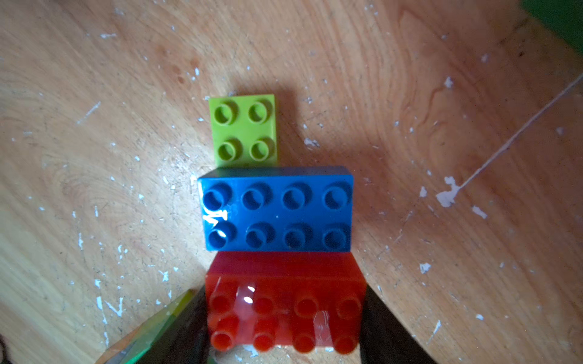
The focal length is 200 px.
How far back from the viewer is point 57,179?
137 mm

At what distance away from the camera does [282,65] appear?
11.2 cm

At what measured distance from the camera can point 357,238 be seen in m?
0.13

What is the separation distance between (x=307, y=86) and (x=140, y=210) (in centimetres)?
13.0

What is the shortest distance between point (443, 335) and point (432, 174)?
0.10 meters

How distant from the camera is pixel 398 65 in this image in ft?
0.35

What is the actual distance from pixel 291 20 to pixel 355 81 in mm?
45

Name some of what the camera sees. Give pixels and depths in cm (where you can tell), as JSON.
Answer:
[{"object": "lime brick", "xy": [242, 129], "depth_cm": 9.5}, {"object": "blue brick", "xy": [277, 210]}, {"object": "red lego brick", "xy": [284, 283]}]

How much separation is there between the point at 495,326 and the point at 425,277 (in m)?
0.06

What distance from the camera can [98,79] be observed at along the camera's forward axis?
0.12 m

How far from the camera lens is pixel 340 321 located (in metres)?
0.08

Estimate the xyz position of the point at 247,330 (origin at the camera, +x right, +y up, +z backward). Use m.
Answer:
(-0.015, -0.055, -0.079)

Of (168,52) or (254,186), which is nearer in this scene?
(254,186)

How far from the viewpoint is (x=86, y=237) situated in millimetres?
145

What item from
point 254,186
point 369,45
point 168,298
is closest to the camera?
point 254,186

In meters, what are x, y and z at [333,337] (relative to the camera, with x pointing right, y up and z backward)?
(0.016, -0.051, -0.070)

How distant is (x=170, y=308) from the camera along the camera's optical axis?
0.14 metres

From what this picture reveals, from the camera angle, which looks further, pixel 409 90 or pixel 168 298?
pixel 168 298
